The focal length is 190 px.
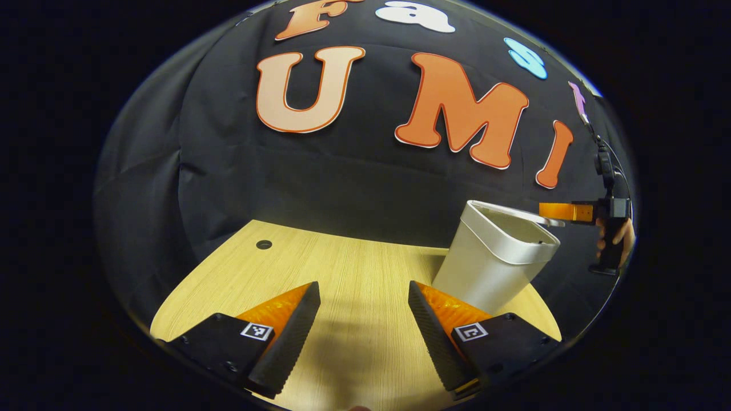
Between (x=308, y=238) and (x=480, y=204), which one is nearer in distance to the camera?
(x=480, y=204)

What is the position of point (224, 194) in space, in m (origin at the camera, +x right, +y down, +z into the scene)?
(-0.457, -0.056, 0.468)

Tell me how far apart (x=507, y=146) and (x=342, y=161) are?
46.5 centimetres

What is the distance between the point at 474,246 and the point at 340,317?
32.0cm

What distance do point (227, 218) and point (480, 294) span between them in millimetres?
752

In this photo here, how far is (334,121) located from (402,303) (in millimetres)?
518

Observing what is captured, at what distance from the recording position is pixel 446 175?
1.443 ft

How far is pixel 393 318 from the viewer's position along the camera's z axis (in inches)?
13.34

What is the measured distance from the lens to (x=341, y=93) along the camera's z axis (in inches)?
13.06

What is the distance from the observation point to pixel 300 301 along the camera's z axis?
0.11 m

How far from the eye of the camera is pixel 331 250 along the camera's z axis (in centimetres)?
52.3

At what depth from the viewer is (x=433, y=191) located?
1.530 feet

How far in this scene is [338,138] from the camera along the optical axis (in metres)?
0.40

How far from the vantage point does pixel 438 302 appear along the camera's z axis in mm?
105

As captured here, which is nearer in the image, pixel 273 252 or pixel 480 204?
pixel 480 204

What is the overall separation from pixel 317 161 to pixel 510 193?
1.919 feet

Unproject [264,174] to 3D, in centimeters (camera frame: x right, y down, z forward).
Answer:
(-28.9, -11.7, 46.3)

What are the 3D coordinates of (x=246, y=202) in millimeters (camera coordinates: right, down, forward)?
(-389, -28, 511)

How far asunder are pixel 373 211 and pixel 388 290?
0.825ft

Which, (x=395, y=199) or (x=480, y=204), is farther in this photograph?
(x=395, y=199)

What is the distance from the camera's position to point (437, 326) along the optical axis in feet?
0.25
